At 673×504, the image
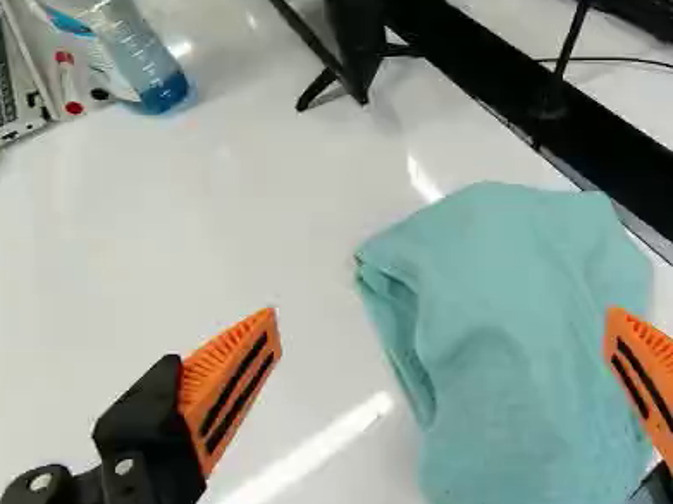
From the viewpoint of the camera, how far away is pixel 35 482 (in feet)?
0.41

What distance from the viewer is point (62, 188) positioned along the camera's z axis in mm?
466

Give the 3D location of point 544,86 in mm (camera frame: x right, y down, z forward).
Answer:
(220, -177, 394)

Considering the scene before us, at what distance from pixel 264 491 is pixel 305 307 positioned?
119mm

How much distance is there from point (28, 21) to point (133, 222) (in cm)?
22.8

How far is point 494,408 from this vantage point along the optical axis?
0.21 meters

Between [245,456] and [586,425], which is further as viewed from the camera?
[245,456]

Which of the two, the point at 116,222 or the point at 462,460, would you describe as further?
the point at 116,222

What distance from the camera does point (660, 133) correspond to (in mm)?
315

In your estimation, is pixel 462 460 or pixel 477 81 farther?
pixel 477 81

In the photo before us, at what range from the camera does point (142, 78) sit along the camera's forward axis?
0.46m

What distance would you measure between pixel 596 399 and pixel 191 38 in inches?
23.64

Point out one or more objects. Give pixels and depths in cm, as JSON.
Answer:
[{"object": "green towel", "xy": [515, 367], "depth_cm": 20.6}]

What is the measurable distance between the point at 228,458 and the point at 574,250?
0.27 metres

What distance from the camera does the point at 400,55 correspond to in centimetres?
44.5

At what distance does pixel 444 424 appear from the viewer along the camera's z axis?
0.733ft

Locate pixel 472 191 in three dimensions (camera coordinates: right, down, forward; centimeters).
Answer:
(9.7, -4.3, 28.1)

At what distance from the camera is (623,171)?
0.35 m
